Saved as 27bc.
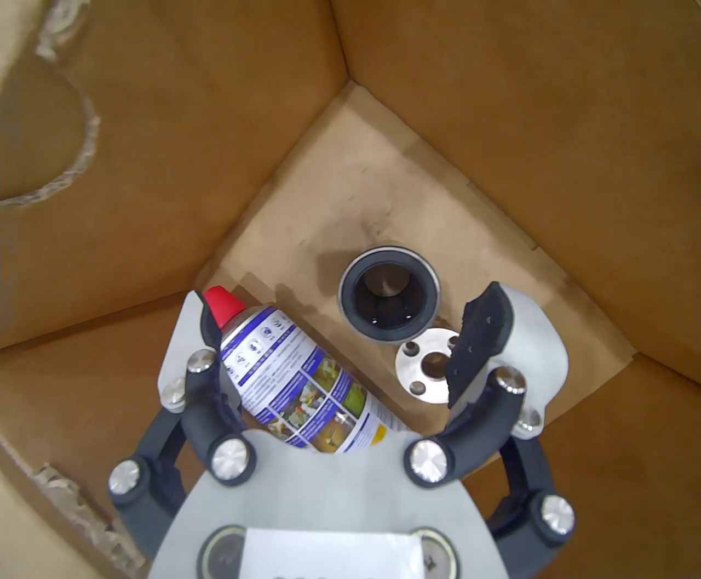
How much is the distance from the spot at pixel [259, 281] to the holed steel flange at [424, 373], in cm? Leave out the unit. 14.5
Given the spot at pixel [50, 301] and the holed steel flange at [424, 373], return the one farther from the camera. holed steel flange at [424, 373]
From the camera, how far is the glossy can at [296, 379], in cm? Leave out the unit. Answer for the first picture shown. 16.0
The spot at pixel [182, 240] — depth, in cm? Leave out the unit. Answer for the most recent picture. 16.9
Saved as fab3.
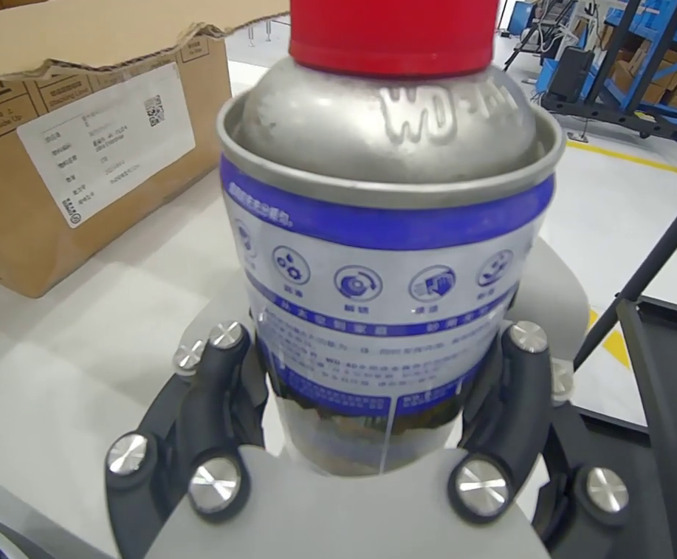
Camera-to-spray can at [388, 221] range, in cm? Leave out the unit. 5.2
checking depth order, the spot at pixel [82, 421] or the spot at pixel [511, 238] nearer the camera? spot at pixel [511, 238]
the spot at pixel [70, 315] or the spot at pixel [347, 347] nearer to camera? spot at pixel [347, 347]
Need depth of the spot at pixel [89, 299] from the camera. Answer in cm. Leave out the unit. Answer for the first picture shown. 13.8
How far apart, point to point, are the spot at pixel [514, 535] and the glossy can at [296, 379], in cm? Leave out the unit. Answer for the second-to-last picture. 12.4
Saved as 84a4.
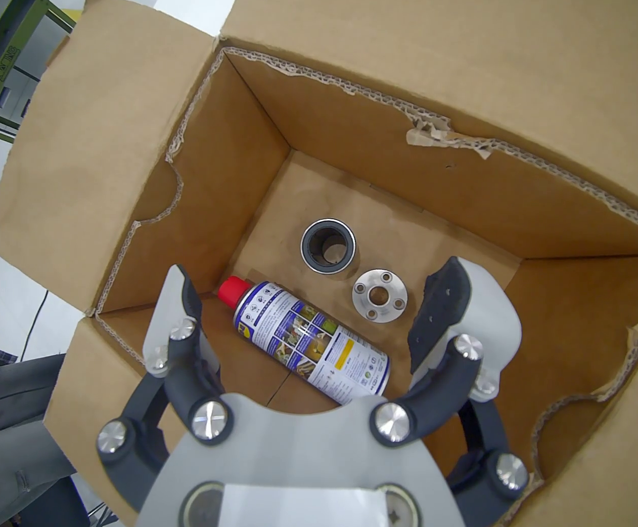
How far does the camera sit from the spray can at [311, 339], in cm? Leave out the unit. 23.0
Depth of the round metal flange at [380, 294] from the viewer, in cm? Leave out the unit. 25.8
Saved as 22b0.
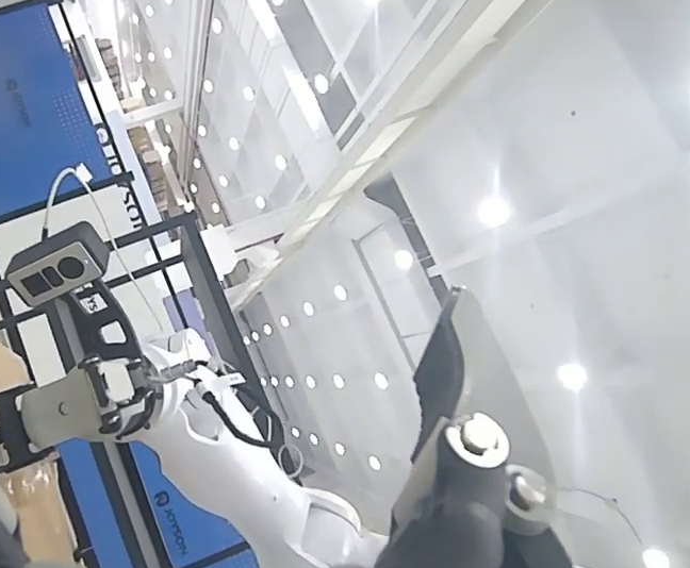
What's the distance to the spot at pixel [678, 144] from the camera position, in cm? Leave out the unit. 588.5
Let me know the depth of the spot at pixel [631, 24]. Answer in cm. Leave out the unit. 608.2
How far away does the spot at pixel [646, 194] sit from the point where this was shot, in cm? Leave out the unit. 595.9
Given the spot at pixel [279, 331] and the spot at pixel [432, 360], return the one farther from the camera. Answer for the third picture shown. spot at pixel [279, 331]
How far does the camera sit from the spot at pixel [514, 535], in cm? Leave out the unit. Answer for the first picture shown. 5.8
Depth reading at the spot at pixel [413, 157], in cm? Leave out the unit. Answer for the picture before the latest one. 16.9
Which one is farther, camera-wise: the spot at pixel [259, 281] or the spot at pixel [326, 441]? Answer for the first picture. spot at pixel [259, 281]
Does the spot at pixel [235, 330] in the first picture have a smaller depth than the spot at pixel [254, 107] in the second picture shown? no
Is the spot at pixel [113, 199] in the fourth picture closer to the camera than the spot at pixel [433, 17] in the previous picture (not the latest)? no
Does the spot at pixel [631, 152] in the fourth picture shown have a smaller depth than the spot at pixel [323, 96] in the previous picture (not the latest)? no
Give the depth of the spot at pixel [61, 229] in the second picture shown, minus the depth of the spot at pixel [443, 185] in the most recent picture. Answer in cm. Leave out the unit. -654.7
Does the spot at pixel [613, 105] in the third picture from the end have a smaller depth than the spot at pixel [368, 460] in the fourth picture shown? yes
